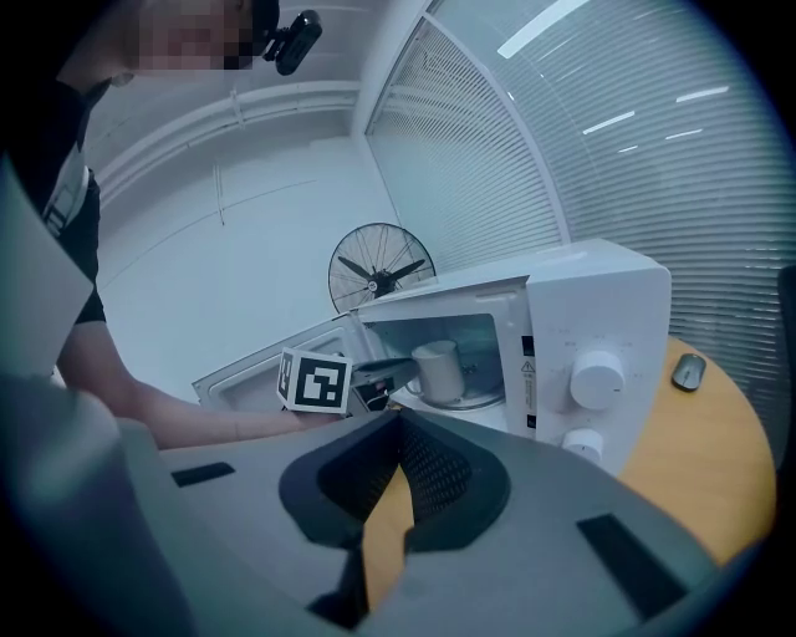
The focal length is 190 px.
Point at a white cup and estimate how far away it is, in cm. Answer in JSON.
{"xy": [438, 358], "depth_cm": 28.9}
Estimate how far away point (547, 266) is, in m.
0.14
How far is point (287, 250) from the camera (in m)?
1.32
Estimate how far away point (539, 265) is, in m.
0.15
